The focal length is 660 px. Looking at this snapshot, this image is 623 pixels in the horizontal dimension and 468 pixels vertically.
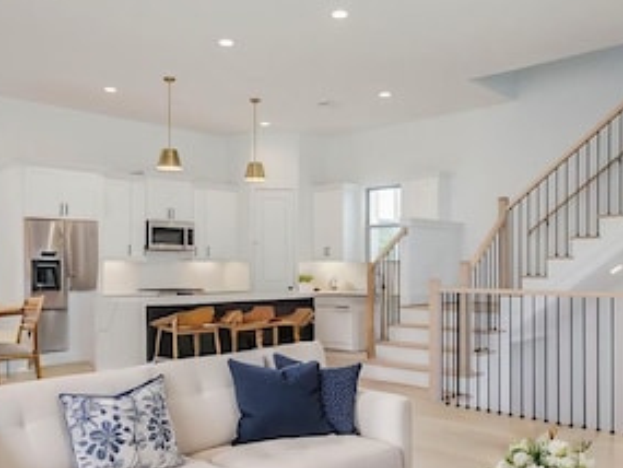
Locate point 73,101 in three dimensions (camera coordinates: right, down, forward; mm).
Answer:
(-2788, -1547, 7807)

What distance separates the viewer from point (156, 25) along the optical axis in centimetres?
526

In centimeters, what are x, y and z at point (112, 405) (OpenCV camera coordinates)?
(-82, 71, 274)

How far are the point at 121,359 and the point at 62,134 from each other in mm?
3041

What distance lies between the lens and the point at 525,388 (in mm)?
7465

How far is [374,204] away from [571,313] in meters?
3.42

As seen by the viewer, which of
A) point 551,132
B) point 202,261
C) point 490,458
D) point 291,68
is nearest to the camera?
point 490,458

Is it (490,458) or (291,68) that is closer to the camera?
(490,458)

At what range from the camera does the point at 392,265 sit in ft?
25.8

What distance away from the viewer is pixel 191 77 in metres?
6.76

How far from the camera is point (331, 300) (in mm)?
8795

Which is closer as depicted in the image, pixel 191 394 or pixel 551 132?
pixel 191 394

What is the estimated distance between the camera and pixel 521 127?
799 cm

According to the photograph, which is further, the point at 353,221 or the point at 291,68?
the point at 353,221

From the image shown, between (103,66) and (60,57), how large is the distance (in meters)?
0.41

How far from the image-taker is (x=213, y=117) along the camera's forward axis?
8.59 meters

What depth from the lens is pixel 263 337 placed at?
8081mm

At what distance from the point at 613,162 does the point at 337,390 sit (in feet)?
15.7

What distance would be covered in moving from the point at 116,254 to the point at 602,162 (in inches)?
227

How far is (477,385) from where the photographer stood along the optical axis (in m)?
6.32

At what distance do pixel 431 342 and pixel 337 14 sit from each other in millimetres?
3016

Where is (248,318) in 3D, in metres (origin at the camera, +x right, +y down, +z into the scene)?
(-0.71, 0.95, 7.44)

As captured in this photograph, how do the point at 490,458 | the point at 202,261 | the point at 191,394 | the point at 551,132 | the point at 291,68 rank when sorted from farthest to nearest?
the point at 202,261, the point at 551,132, the point at 291,68, the point at 490,458, the point at 191,394
